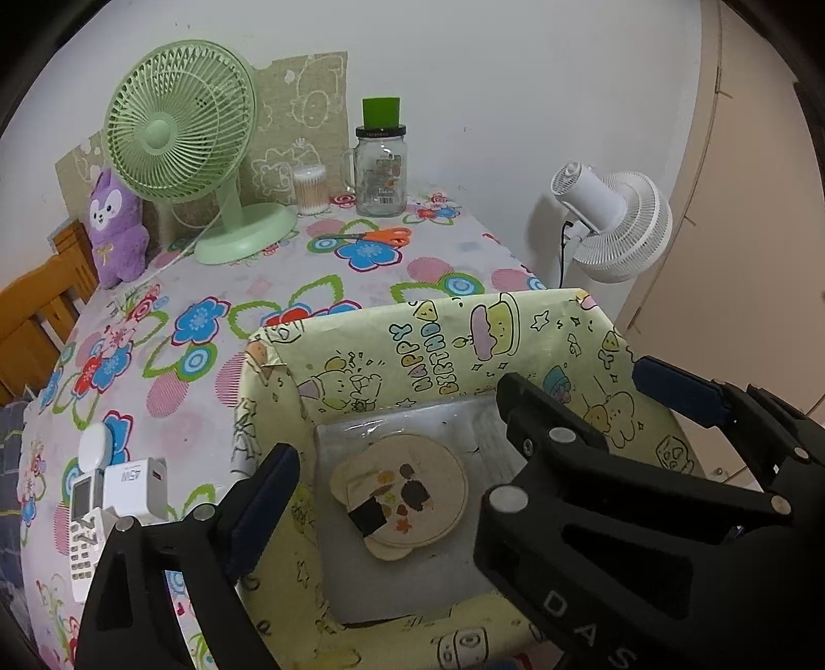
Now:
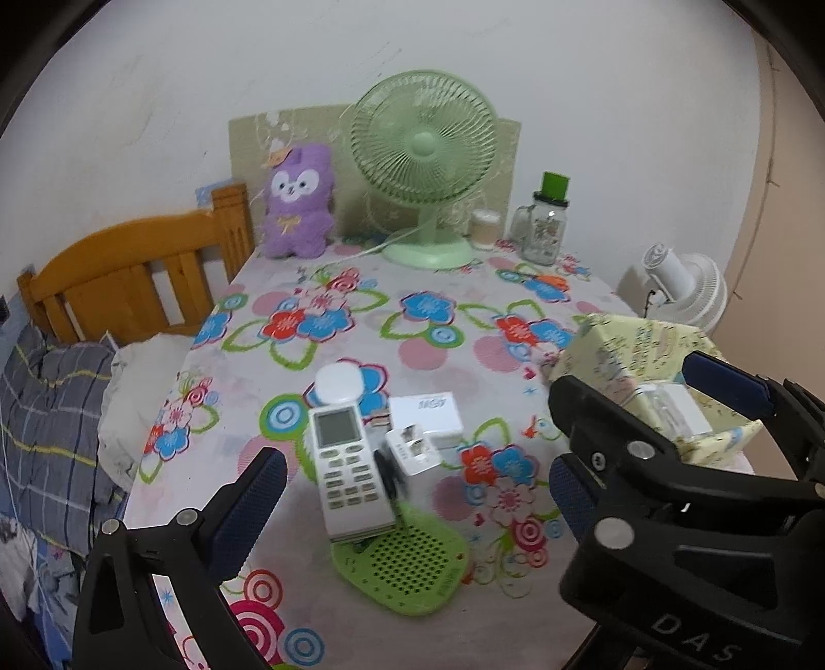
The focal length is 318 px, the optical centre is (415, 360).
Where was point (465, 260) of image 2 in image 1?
[276, 236]
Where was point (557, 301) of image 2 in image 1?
[377, 267]
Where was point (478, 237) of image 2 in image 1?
[305, 200]
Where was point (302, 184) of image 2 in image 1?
[108, 208]
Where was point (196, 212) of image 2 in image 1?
[50, 260]
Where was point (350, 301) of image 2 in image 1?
[137, 332]
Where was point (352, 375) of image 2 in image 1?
[98, 437]
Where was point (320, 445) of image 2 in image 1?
[72, 518]
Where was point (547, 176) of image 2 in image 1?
[367, 103]
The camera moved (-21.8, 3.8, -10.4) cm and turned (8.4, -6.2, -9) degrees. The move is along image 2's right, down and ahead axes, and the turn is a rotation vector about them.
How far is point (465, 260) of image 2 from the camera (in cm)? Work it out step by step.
Same point in image 1: (276, 236)
Lens distortion: too large to triangulate
Depth by eye ≈ 53.9 cm
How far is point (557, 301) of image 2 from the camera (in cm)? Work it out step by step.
Same point in image 1: (377, 267)
Lens distortion: too large to triangulate
Depth by eye ≈ 46.7 cm
